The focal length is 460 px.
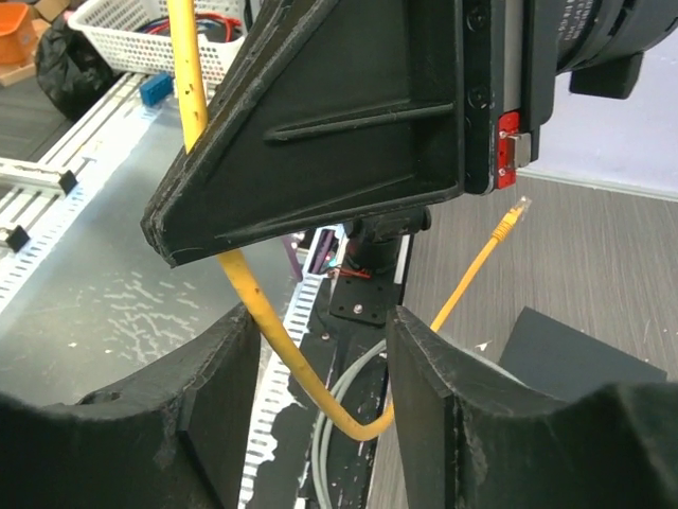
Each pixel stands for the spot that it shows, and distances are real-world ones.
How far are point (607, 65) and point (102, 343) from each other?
0.54 m

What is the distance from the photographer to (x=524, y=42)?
11.4 centimetres

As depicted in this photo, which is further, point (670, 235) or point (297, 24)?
point (670, 235)

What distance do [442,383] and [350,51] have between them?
80mm

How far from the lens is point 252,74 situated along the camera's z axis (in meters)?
0.10

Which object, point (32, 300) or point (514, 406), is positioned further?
point (32, 300)

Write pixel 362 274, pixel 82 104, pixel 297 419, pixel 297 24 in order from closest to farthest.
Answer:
pixel 297 24 < pixel 297 419 < pixel 362 274 < pixel 82 104

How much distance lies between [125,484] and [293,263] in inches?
21.33

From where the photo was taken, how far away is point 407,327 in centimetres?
11.6

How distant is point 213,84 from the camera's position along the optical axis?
864 millimetres

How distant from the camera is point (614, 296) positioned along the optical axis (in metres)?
0.58

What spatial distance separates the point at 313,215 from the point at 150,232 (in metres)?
0.04

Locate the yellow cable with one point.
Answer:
(511, 218)

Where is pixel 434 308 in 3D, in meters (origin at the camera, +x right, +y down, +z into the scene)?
(0.118, 0.066, 0.566)

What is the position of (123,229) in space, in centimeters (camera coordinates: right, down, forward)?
(-29.8, -3.4, 62.9)

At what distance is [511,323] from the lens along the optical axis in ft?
1.82

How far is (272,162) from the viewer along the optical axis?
11.0 cm

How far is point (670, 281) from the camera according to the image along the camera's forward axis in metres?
0.60
